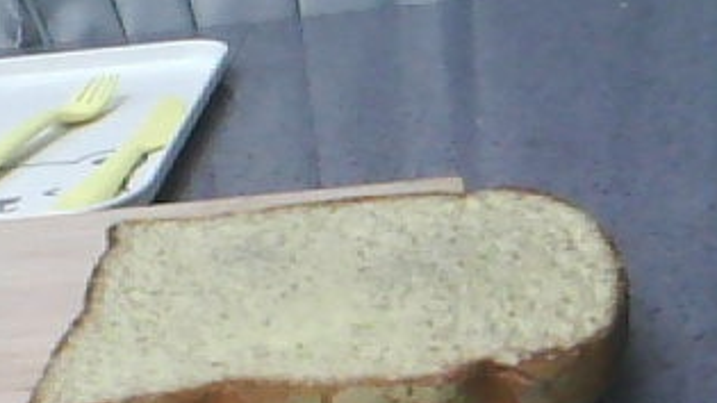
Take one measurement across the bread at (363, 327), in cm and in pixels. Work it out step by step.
Real size: about 13.8 cm
Edge pixels: (50, 355), (623, 304)
Size in pixels = sqrt((623 - 50)^2 + (355 - 304)^2) = 575 px
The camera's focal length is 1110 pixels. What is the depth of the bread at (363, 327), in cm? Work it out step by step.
Distance = focal length * real size / size in pixels = 1110 * 13.8 / 575 = 26.6 cm
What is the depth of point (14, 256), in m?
0.39
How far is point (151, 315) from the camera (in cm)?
28.9
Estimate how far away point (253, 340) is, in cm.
26.8
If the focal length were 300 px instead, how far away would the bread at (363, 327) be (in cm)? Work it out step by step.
Distance = focal length * real size / size in pixels = 300 * 13.8 / 575 = 7.2 cm
